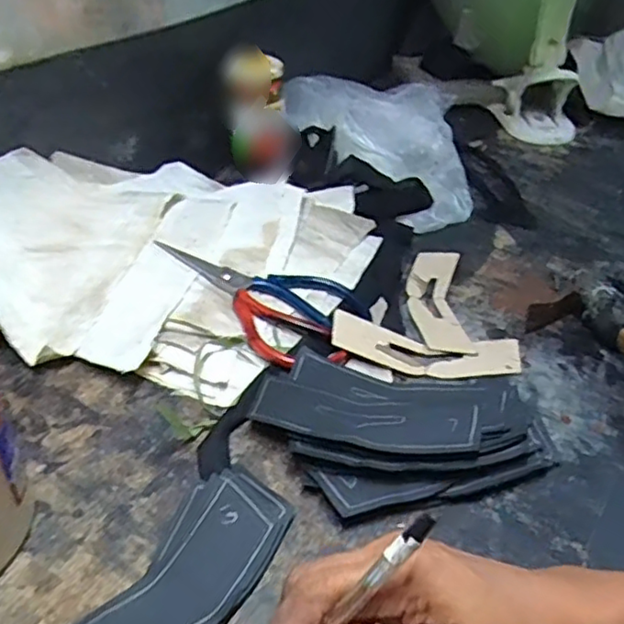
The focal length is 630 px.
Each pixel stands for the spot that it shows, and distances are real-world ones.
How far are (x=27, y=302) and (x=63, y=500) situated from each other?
183 mm

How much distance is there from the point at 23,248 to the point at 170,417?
0.702 feet

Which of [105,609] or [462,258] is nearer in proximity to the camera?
[105,609]

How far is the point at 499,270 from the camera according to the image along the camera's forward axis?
1.873 ft

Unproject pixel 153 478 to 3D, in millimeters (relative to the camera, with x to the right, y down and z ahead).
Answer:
(-99, 105, 398)

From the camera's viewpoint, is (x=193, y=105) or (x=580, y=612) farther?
(x=193, y=105)

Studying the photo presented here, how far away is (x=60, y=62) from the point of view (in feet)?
1.766

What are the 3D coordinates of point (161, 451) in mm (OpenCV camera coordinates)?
(-98, 91, 416)

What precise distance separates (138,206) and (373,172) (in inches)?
8.93

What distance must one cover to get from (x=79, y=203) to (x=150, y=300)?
14.9 cm

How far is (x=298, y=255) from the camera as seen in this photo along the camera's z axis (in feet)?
1.876

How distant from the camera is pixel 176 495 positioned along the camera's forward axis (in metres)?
0.389

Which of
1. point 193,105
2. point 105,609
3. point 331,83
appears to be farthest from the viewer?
point 331,83

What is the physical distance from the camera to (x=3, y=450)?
32.7cm

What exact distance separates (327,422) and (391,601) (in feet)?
0.518

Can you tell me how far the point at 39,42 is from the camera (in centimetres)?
52.5

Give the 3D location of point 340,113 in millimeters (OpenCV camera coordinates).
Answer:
(30, -208, 669)

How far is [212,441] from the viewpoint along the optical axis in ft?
1.366

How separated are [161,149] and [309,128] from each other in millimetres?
158

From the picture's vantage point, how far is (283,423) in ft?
1.319

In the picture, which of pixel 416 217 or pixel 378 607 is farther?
pixel 416 217

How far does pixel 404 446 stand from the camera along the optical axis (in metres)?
0.383

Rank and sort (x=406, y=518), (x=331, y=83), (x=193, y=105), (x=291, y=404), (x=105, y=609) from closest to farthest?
(x=105, y=609)
(x=406, y=518)
(x=291, y=404)
(x=193, y=105)
(x=331, y=83)
